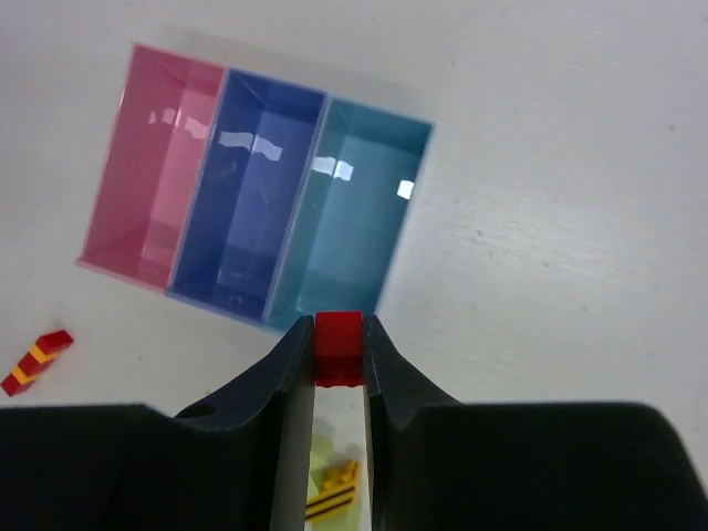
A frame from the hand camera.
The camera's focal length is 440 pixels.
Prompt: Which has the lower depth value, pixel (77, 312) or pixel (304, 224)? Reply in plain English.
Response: The nearer one is pixel (304, 224).

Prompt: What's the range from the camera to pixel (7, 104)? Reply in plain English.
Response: It's roughly 39.8 cm from the lens.

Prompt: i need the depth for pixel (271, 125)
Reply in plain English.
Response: Estimated at 36.5 cm.

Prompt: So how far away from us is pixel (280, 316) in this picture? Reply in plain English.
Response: I'd estimate 32.9 cm.

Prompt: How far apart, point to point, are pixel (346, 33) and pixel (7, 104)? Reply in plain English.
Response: About 31.9 cm.

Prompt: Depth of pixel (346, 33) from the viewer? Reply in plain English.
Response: Estimated at 35.8 cm.

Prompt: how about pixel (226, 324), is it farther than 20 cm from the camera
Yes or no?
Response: Yes

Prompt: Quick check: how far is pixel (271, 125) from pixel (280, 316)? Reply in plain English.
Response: Roughly 16.1 cm in a straight line.

